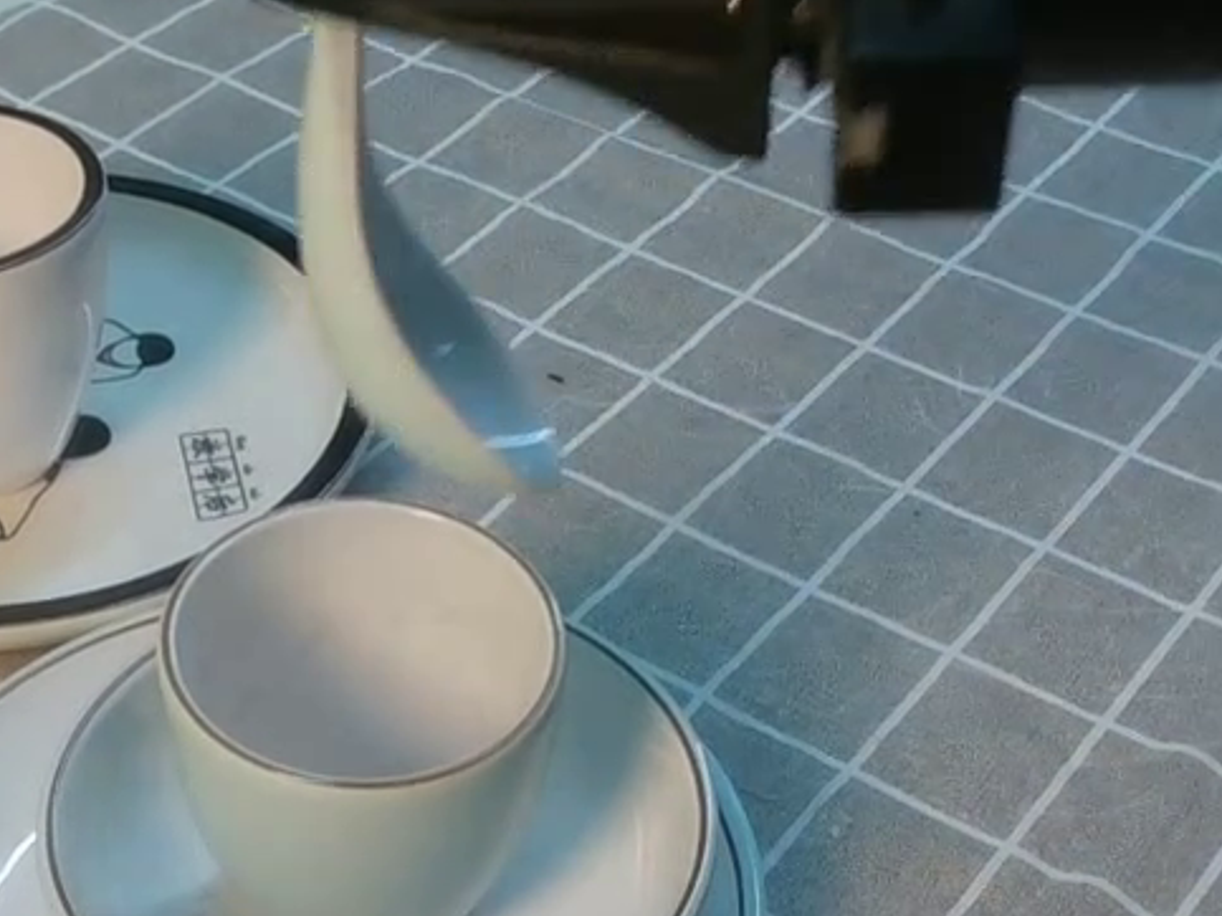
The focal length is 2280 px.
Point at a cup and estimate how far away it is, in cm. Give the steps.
Position in the image: (355, 626)
Opposite edges: (162, 696), (543, 767)
Apparent size = sqrt((543 - 162)**2 + (767 - 696)**2) = 388 px
True size ~ 6.8 cm
Distance from the camera = focal length * true size / apparent size = 2280 * 6.8 / 388 = 40.0 cm
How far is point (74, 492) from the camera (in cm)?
57.1
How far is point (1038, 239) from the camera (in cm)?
67.4
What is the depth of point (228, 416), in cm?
59.5
